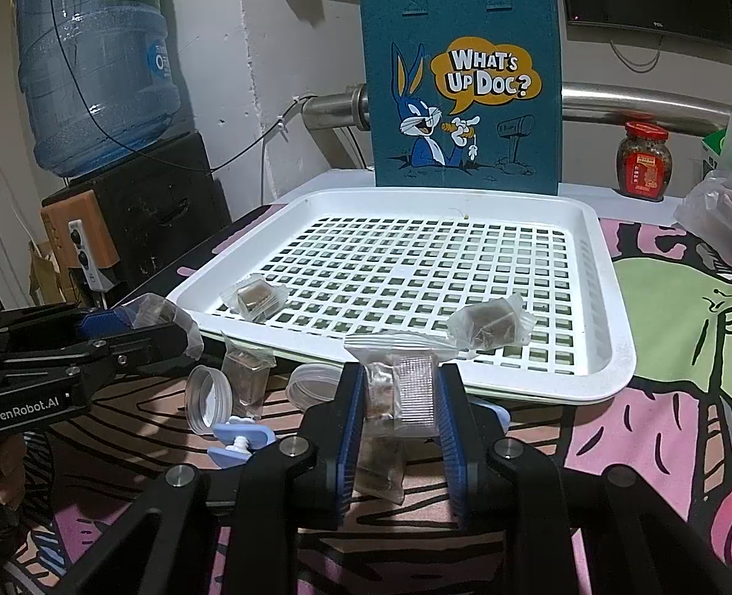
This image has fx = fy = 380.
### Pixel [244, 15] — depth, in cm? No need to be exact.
~44 centimeters

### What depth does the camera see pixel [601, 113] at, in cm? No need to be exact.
~42 centimeters

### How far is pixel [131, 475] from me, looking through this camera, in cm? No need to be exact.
~18 centimeters

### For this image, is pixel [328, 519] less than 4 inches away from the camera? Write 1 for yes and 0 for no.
1

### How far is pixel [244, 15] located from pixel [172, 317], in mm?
~510 millimeters

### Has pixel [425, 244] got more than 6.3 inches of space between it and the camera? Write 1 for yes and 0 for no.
1

